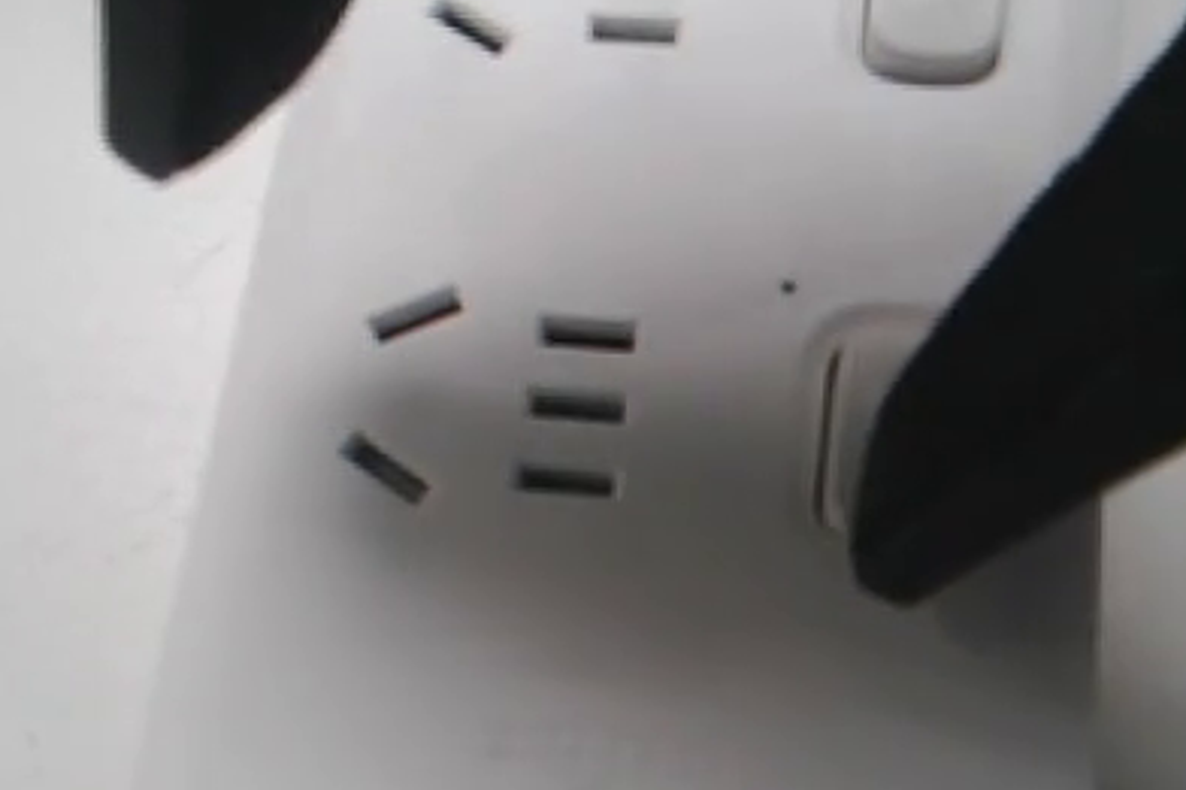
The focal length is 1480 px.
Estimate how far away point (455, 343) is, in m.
0.119
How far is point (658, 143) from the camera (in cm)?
12.5
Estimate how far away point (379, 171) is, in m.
0.125
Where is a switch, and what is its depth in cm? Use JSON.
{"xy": [936, 4], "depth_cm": 12.8}
